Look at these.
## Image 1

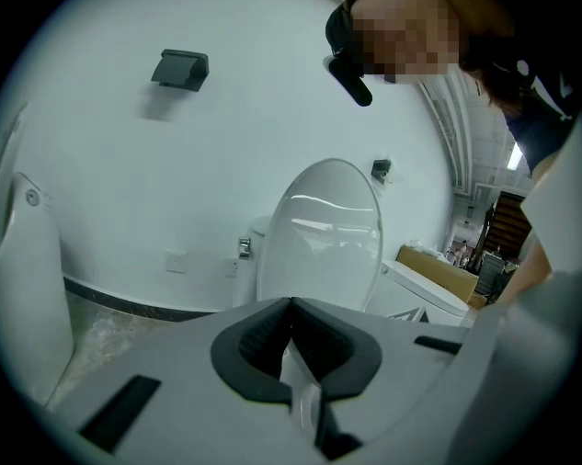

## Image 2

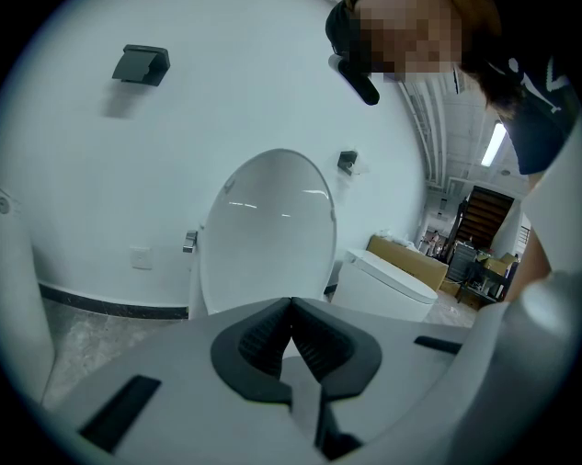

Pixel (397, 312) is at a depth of 61.8 cm.
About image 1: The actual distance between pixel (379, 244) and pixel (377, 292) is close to 72.8 cm.
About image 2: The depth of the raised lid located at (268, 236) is 32.3 cm.
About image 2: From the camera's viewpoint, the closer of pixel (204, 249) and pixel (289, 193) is pixel (204, 249).
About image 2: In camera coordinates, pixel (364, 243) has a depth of 130.4 cm.
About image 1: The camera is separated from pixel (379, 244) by 38.2 cm.
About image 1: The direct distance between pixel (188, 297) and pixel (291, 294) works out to 56.2 cm.
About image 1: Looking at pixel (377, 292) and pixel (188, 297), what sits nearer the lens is pixel (188, 297).
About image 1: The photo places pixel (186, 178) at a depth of 42.8 cm.
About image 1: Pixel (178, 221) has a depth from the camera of 45.5 cm.
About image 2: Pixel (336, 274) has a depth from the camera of 118.5 cm.
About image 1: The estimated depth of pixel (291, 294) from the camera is 29.4 cm.
